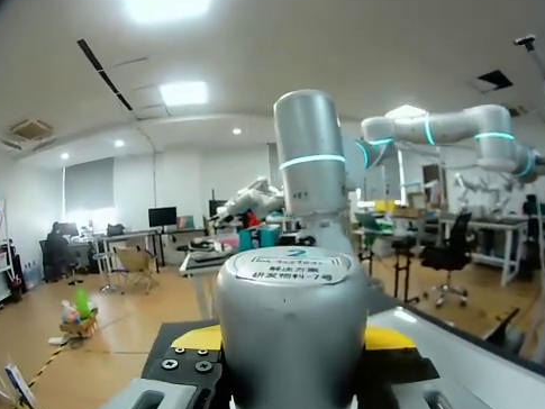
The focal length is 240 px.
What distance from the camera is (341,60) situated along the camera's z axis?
2.278 meters

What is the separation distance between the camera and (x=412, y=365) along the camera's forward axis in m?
0.058

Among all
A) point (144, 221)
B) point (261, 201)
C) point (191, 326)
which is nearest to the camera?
point (191, 326)

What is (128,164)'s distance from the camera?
14.577 feet

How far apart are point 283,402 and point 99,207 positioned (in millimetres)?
5607

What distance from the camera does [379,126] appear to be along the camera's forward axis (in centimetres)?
65.6

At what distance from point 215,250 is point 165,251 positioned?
350.1 centimetres

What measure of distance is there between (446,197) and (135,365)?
19.943 ft

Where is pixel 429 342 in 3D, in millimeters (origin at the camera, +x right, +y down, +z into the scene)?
(319, 280, 348)

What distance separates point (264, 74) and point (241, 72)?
0.964 ft

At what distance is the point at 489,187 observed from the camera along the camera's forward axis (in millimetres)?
2438

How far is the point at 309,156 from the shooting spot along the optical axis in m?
0.313

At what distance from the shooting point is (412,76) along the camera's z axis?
237.5cm

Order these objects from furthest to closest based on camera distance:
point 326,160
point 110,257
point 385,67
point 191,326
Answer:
point 110,257, point 385,67, point 191,326, point 326,160

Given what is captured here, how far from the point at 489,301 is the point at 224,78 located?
3.932 meters

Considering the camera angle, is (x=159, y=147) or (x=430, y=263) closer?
(x=430, y=263)

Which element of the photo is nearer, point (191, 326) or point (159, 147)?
point (191, 326)

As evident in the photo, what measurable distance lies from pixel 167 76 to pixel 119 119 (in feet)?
4.663

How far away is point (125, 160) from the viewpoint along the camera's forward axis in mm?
4427

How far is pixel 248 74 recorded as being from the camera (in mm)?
2601

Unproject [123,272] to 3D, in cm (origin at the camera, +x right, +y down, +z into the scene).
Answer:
(-252.6, 105.2, 328.8)

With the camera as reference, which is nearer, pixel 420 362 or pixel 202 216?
pixel 420 362

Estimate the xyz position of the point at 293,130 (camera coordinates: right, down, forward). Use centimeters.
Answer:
(2.8, -10.3, 32.2)
